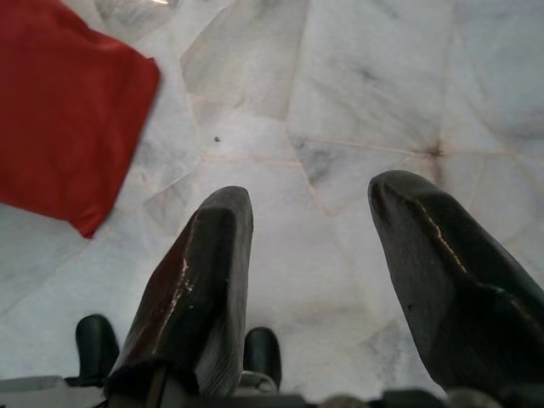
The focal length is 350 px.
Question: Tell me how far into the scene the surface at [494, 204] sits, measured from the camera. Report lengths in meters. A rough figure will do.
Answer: It's roughly 0.69 meters from the lens.

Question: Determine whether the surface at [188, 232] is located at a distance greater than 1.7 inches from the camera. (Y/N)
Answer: Y

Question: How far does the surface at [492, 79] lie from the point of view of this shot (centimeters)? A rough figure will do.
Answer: 76 centimeters from the camera.

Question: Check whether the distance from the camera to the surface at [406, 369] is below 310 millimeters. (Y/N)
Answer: N

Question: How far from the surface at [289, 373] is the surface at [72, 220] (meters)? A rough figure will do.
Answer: Somewhere around 0.51 meters.

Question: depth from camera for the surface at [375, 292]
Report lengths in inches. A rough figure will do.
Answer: 26 inches, roughly.

